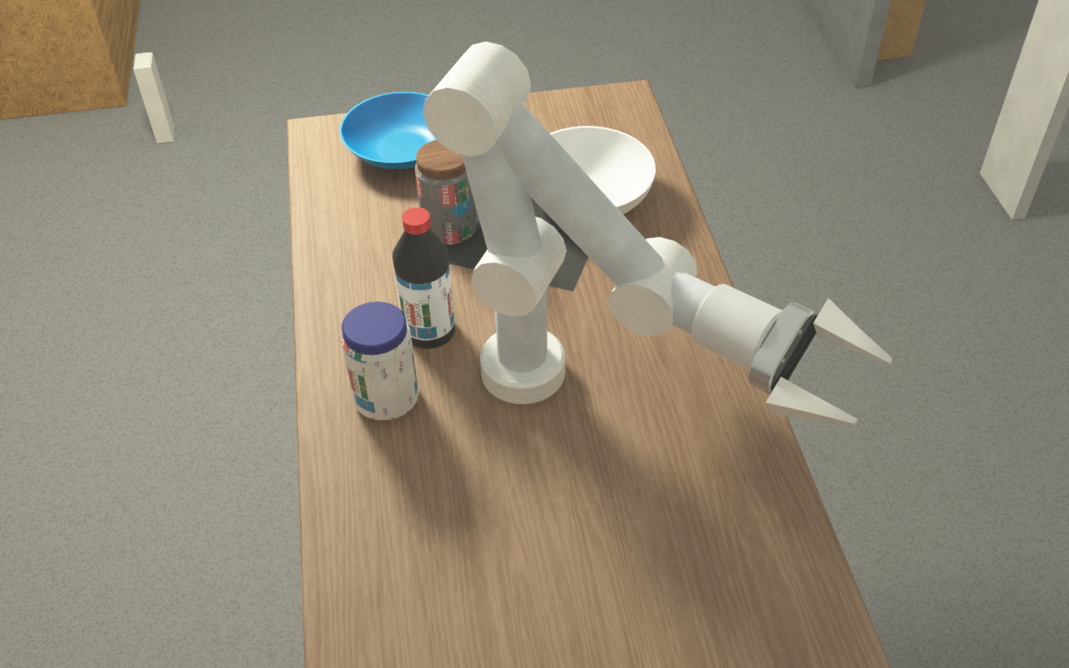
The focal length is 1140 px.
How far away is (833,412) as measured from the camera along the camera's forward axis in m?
1.10

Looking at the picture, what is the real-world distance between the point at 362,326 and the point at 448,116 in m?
0.27

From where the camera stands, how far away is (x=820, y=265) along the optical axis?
8.883 ft

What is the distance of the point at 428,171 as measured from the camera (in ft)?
4.54

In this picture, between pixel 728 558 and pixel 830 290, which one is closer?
pixel 728 558

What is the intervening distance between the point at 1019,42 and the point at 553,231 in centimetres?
268.5

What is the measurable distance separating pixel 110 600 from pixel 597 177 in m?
1.26

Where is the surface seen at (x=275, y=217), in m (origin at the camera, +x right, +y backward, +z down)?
(-0.650, -2.859, -0.292)

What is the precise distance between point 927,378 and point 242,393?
1.48 meters

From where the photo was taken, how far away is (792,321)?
3.708 ft

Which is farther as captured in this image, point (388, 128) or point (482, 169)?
point (388, 128)

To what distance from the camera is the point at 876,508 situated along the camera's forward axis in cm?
223.4

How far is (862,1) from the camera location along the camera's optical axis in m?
3.08

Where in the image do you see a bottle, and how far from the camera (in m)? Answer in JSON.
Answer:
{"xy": [423, 281], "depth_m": 1.266}

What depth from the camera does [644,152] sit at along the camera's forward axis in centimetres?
152.0

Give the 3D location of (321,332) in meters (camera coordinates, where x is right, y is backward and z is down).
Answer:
(-0.255, -1.366, -0.002)

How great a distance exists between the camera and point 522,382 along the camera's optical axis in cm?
126.1

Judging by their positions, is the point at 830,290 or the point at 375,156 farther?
the point at 830,290
